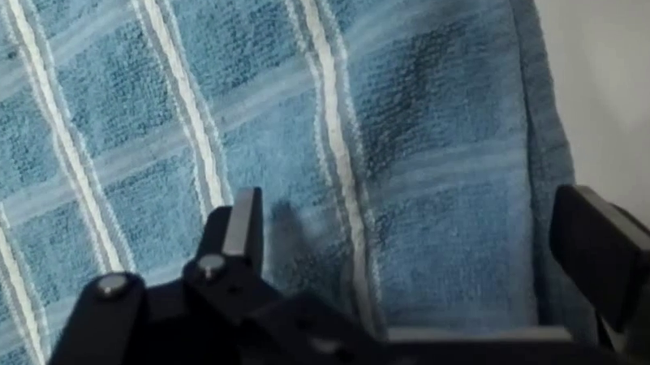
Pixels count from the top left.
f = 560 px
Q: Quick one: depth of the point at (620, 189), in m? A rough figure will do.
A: roughly 0.17 m
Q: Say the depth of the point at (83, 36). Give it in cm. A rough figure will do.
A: roughly 20 cm
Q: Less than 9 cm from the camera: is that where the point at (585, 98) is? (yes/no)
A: no
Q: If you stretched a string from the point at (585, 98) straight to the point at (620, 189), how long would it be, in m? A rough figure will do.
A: roughly 0.03 m
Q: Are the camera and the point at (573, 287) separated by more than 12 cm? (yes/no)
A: yes
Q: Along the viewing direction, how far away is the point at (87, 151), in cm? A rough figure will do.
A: roughly 21 cm
